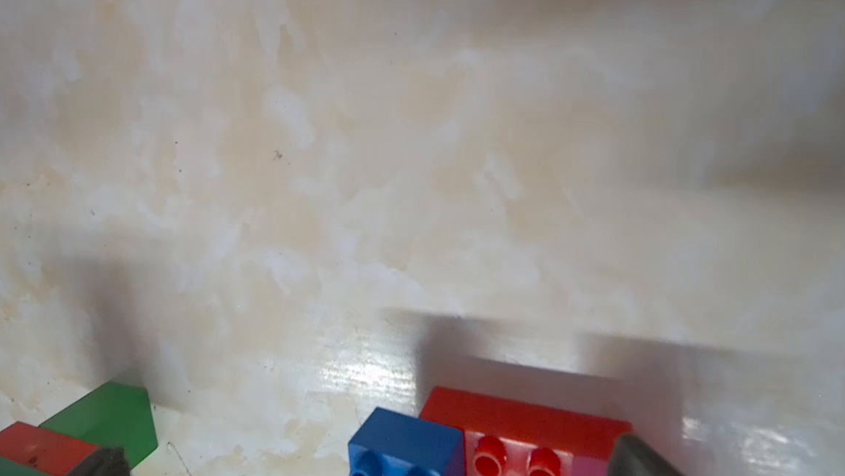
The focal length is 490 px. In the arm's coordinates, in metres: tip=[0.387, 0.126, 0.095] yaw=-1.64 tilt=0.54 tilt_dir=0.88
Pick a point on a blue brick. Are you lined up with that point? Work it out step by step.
Blue brick: pixel (406, 452)
Spot straight below the gripper: (479, 313)
Offset right in the image ≈ -0.013 m
Offset up in the image ≈ -0.032 m
Image right, in the arm's axes = (cos(yaw), sin(yaw)) = (cos(-1.64), sin(-1.64)) = (-0.069, -0.998)
Image up, in the arm's axes = (-sin(yaw), cos(yaw)) = (0.998, -0.069)
Move = offset right × image right + offset up × image up = -0.013 × (-0.069, -0.998) + (-0.032) × (0.998, -0.069) = (-0.031, 0.015) m
Goal = tip + move = (0.387, 0.126) + (-0.031, 0.015) = (0.356, 0.141) m
Length of the move = √((-0.031)² + 0.015²) = 0.034 m
Lined up (within 0.02 m)? 0.034 ≥ 0.02, so no
